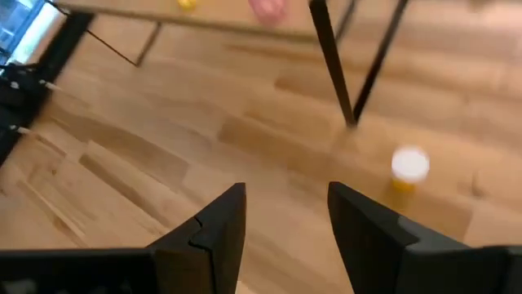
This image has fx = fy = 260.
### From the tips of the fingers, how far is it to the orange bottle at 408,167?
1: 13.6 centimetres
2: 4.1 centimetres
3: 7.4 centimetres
1

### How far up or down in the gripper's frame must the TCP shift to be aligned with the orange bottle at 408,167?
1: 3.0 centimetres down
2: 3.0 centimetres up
1

